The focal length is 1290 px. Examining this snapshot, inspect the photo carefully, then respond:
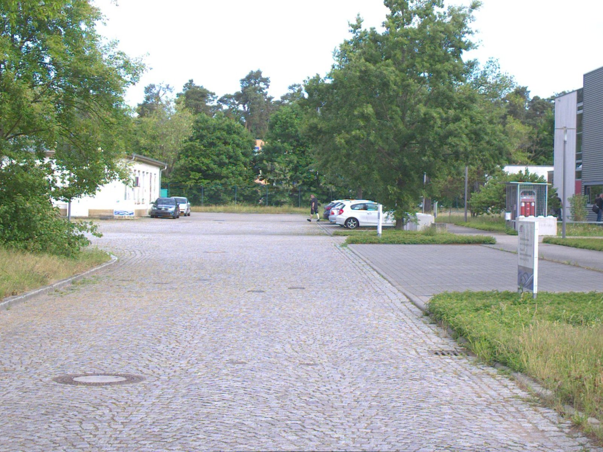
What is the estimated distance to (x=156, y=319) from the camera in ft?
55.5

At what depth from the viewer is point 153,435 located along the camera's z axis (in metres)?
8.61

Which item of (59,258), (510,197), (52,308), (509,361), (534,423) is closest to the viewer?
(534,423)

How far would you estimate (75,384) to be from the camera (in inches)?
433

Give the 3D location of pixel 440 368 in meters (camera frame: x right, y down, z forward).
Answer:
(1.34, 1.37, 12.52)

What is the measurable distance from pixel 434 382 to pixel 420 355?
2271 millimetres

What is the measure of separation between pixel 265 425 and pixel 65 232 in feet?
60.0

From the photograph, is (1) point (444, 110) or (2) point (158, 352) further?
(1) point (444, 110)

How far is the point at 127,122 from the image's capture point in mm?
27575

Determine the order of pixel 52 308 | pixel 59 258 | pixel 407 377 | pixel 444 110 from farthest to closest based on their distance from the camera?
pixel 444 110 → pixel 59 258 → pixel 52 308 → pixel 407 377

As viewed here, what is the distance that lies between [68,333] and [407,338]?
4.00 metres

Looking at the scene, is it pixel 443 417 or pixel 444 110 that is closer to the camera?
pixel 443 417

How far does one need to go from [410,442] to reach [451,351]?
5843mm

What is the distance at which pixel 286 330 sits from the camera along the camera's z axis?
15.8m

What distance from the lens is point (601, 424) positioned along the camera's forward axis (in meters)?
8.93

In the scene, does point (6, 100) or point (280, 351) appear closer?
point (280, 351)

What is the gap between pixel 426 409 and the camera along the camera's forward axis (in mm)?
9791

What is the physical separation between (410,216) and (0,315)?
39.5 meters

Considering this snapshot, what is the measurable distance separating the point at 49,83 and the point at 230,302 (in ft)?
26.5

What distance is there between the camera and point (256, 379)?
450 inches

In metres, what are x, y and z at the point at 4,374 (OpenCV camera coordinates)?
(-2.66, 1.32, 11.57)

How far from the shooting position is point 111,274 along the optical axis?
26.2m

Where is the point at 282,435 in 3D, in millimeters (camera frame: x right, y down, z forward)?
(-129, 1393, 8644)
